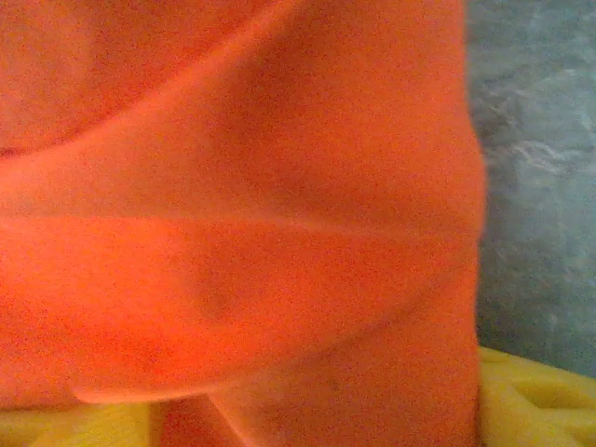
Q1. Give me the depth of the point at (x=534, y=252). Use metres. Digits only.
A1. 0.086

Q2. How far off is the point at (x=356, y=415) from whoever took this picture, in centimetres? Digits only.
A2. 5.8

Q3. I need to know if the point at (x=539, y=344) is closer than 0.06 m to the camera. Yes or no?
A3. No

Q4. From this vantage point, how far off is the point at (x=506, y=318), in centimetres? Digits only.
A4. 9.1

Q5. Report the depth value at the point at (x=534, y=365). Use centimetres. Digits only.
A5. 7.5

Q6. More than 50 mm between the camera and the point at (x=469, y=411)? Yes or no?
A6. Yes

